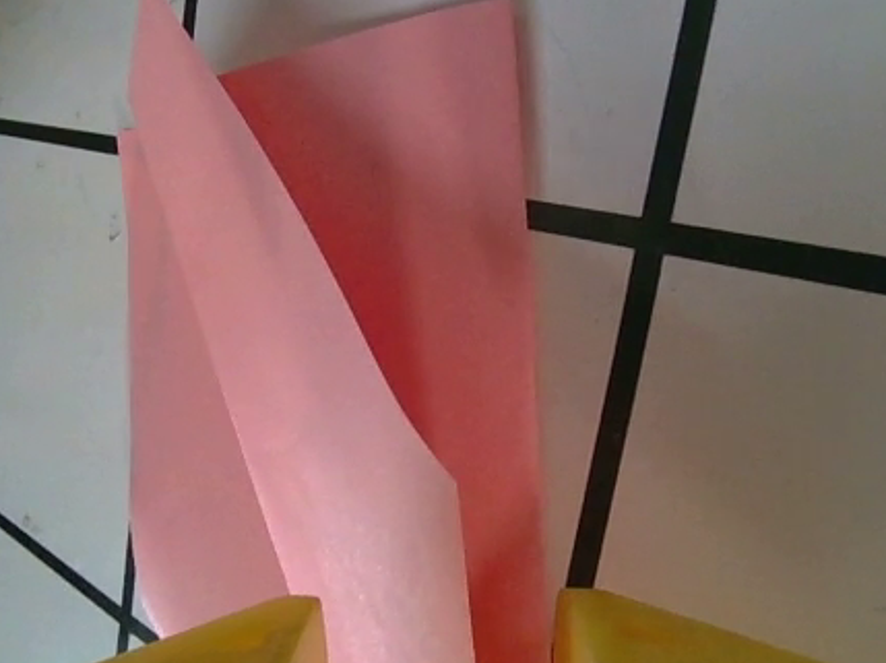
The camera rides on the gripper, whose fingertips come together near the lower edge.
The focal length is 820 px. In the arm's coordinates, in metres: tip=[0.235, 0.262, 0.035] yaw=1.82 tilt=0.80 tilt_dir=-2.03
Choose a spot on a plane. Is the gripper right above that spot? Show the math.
Plane: at (381, 350)
Going straight down, the gripper lands at: (542, 587)
Offset right in the picture ~ -0.026 m
Offset up in the picture ~ 0.033 m
Picture right, in the arm's axes = (cos(yaw), sin(yaw)) = (cos(1.82), sin(1.82)) = (-0.247, 0.969)
Picture up, in the arm's axes = (-sin(yaw), cos(yaw)) = (-0.969, -0.247)
Move = offset right * picture right + offset up * picture up = -0.026 * (-0.247, 0.969) + 0.033 * (-0.969, -0.247) = (-0.026, -0.033) m
New position = tip + move = (0.235, 0.262) + (-0.026, -0.033) = (0.209, 0.229) m
Length of the move = sqrt((-0.026)**2 + (-0.033)**2) = 0.042 m
Lined up (within 0.02 m)? 0.042 >= 0.02, so no
